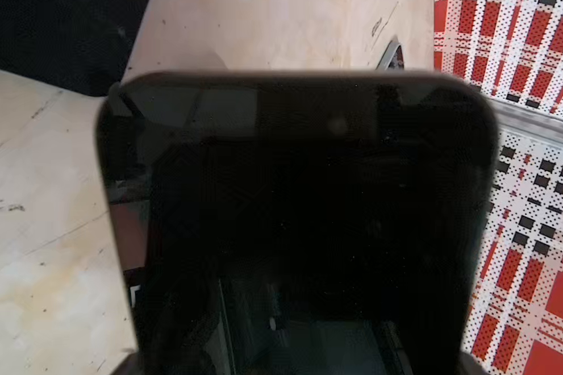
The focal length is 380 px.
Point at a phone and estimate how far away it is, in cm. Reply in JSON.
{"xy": [250, 157], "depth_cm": 6.6}
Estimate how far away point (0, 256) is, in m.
0.153
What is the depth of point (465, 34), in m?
0.650
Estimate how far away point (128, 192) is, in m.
0.069
